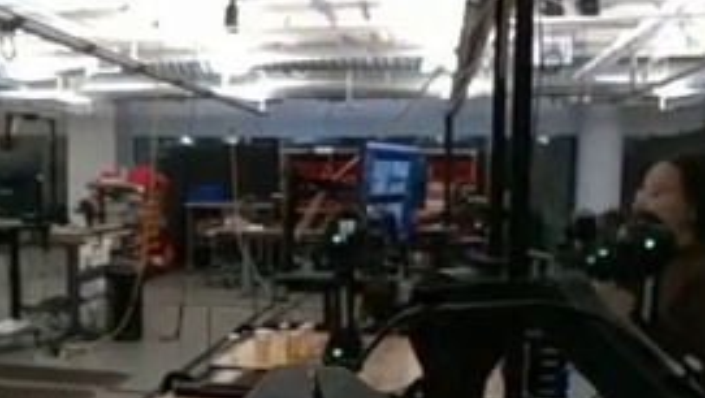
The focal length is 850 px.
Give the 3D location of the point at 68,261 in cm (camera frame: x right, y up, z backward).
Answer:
(-187.3, -40.9, -536.5)

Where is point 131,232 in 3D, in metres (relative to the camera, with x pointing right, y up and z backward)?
(-1.478, -0.225, -5.484)

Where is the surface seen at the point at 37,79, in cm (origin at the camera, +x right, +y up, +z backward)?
(-210.2, 80.0, -546.9)

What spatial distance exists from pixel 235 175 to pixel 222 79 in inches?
25.70

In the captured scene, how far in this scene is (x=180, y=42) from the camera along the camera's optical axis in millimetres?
5545

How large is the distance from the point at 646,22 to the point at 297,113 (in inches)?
86.14

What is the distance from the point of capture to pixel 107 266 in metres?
5.382

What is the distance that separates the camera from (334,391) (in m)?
0.094

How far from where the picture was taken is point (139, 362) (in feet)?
16.456

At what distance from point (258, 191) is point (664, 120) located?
8.484ft

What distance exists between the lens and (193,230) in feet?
18.267

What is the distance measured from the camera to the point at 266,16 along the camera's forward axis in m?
5.544

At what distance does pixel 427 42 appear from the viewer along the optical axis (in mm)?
5594

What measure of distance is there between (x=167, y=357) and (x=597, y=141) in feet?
9.930

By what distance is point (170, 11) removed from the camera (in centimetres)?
550.3

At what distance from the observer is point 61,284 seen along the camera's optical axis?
18.519 feet
